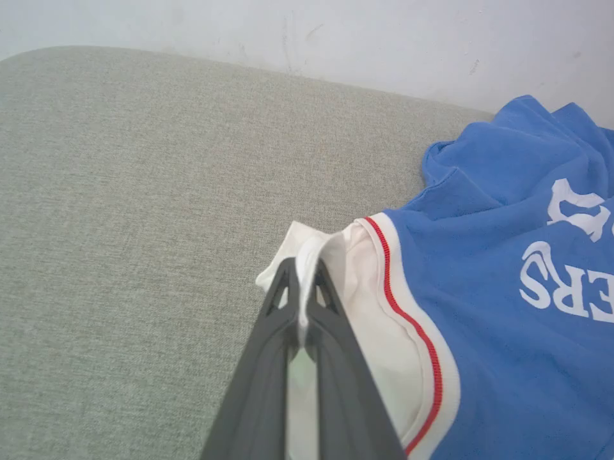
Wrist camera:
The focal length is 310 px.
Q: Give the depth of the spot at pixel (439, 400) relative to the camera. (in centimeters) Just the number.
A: 12.9
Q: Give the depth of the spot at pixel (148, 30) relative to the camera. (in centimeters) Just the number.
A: 41.9
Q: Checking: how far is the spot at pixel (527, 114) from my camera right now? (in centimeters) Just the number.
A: 31.7
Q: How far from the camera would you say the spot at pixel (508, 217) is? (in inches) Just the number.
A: 7.9
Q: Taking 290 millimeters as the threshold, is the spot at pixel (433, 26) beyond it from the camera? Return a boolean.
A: true
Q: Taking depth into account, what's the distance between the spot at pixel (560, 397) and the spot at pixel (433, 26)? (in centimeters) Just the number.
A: 41.5
